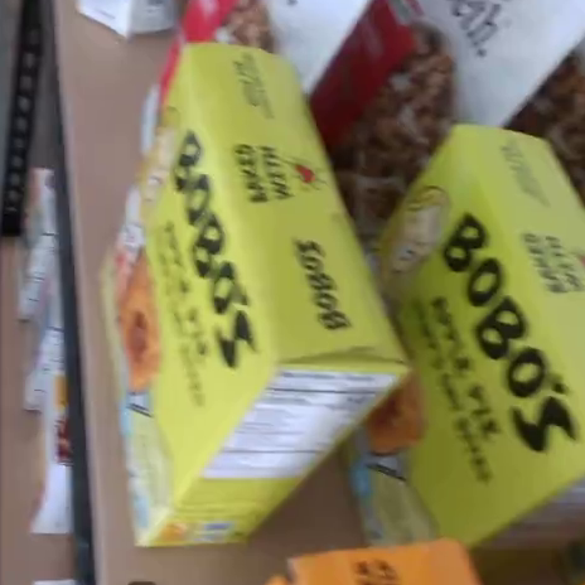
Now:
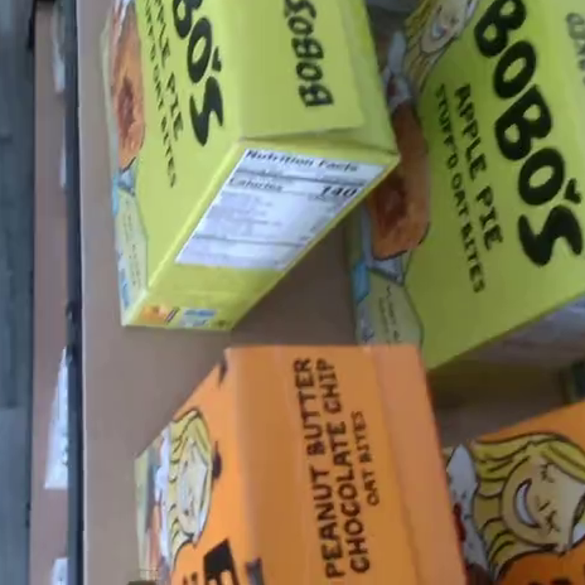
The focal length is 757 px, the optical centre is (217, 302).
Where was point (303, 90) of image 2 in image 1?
[322, 316]
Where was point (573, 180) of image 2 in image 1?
[556, 374]
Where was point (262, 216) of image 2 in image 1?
[286, 427]
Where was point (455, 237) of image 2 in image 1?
[451, 431]
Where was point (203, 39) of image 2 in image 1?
[227, 279]
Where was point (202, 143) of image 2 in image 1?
[232, 367]
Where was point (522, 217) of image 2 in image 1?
[514, 409]
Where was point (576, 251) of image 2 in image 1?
[571, 436]
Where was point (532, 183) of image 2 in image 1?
[518, 378]
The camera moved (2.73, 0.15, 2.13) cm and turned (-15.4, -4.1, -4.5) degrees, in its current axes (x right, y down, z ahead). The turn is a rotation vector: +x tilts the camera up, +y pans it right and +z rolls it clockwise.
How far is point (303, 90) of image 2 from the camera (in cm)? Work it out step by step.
Match in image 1: (322, 316)
Lens distortion: small
Without the rotation = (322, 316) rotated by (15.4, 4.1, 4.5) degrees = (389, 118)
Disparity in x = 389 - 303 = 86 px
Pixels from centre = 389 - 217 = 172 px
Depth = (focal length * move right - pixels from centre * move ahead) / disparity = (757 * 2.73 - 172 * 2.13) / 86 = (2066.61 - 366.36) / 86 = 1700.25 / 86 = 19.8 cm
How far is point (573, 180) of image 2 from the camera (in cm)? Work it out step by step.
Match in image 1: (556, 374)
Lens distortion: small
Without the rotation = (556, 374) rotated by (15.4, 4.1, 4.5) degrees = (627, 198)
Disparity in x = 627 - 573 = 54 px
Pixels from centre = 627 - 217 = 410 px
Depth = (focal length * move right - pixels from centre * move ahead) / disparity = (757 * 2.73 - 410 * 2.13) / 54 = (2066.61 - 873.3) / 54 = 1193.31 / 54 = 22.1 cm
